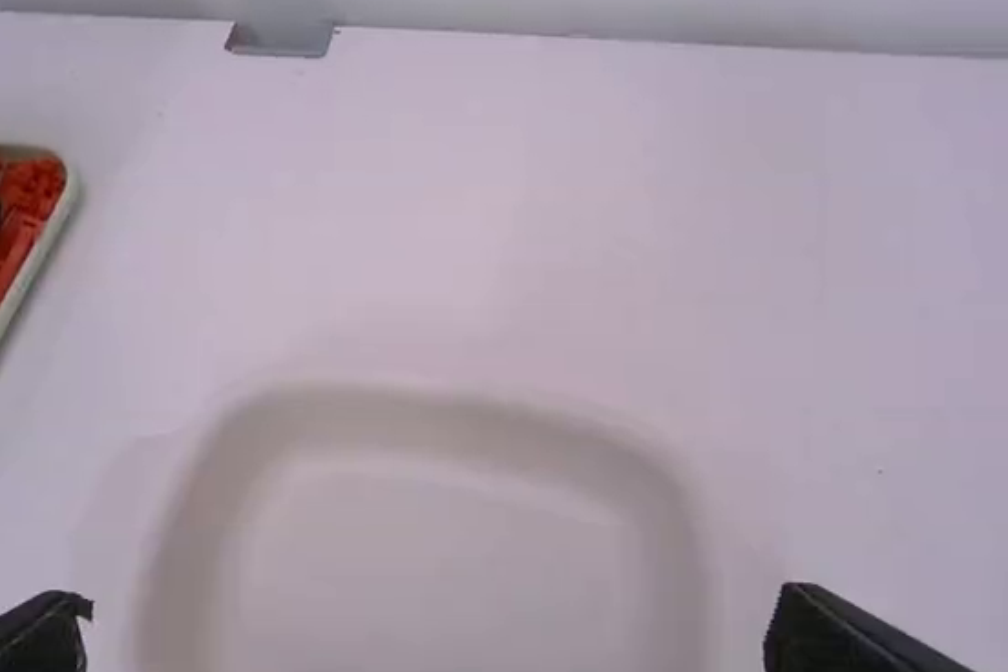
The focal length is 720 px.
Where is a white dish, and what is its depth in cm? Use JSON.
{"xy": [424, 561], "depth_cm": 27.1}
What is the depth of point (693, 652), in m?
0.224
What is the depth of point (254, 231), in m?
0.363
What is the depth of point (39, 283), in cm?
35.3
